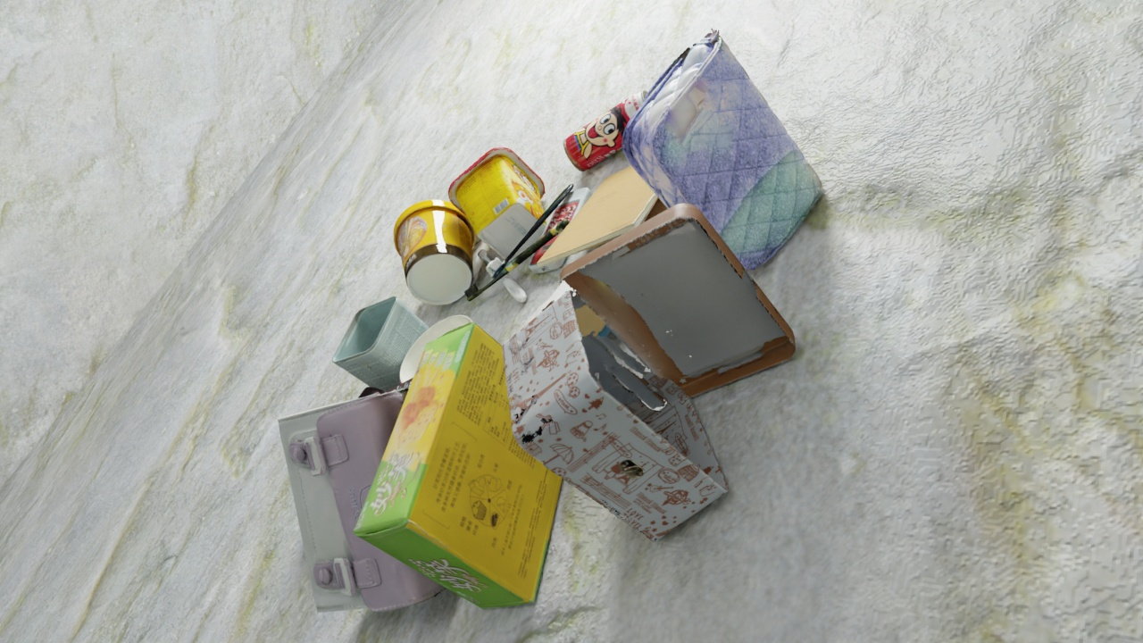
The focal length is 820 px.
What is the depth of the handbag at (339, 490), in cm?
79.6
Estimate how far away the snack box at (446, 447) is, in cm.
74.3
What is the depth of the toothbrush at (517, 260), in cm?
107.1
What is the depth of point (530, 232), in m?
1.065
